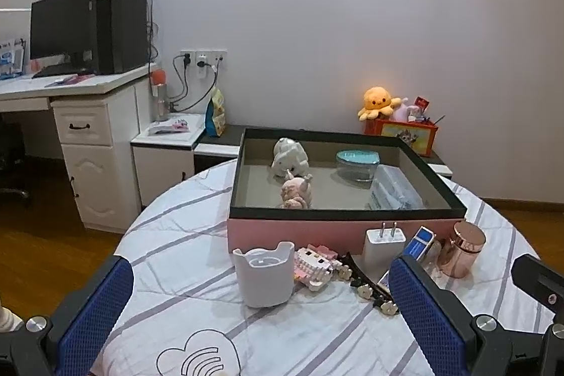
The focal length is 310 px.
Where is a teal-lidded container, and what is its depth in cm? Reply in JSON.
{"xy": [356, 165], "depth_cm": 46.2}
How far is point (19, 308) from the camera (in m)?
0.88
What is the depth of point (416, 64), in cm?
136.8
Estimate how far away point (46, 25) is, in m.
1.30
